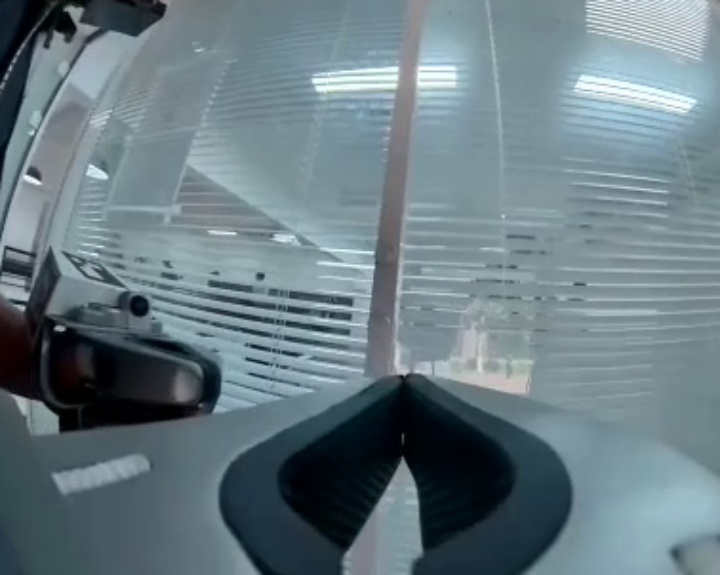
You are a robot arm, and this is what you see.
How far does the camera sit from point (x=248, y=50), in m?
I'd say 0.588 metres.

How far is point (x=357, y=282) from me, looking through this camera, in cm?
About 42.5 centimetres.

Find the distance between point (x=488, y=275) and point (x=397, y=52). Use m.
Around 0.471 metres, point to point.

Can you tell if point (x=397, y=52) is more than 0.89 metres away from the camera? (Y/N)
N

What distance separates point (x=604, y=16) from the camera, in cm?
Its depth is about 32.6 centimetres.

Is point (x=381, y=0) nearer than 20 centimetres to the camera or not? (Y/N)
N

